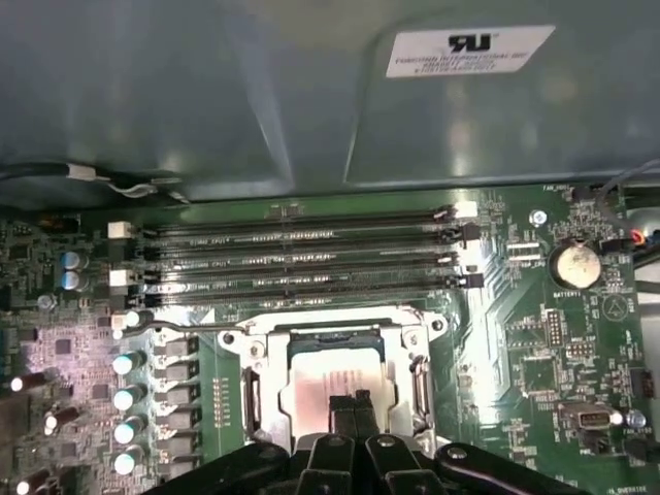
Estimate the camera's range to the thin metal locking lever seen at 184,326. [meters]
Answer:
It's about 0.184 meters away.
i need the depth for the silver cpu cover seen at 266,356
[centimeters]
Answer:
Roughly 17.9 centimeters.
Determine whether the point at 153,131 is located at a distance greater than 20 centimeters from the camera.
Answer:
No.
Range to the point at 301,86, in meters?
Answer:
I'd estimate 0.093 meters.
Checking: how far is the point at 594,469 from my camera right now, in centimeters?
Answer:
I'd estimate 18.2 centimeters.
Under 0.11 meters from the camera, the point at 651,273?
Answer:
No.
